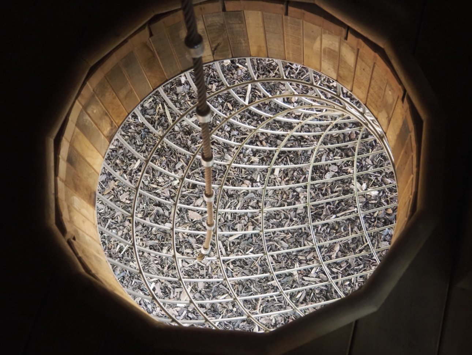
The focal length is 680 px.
[request] Tell me if the vertical wooden plank at 363,71 is wider than 0.09 m. Yes or no?
[reply] no
[request] Tell me the distance between the camera and the vertical wooden plank at 363,71. Give it in m.
[reply] 1.69 m
